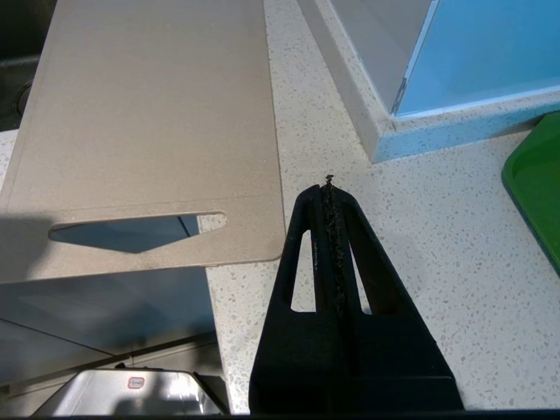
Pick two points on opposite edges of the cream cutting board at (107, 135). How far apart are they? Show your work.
Physical size ~ 25.4 cm
Endpoints: (16, 143), (274, 121)
Size in the image = sqrt((274 - 16)**2 + (143 - 121)**2) = 259 px
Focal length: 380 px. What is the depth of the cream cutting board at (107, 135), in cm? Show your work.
Distance = focal length * physical size / size in the image = 380 * 25.4 / 259 = 37.3 cm
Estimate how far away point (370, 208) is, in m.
0.344
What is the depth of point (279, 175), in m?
0.354
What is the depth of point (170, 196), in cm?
34.1
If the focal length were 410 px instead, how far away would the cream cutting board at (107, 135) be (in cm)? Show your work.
Distance = focal length * physical size / size in the image = 410 * 25.4 / 259 = 40.2 cm
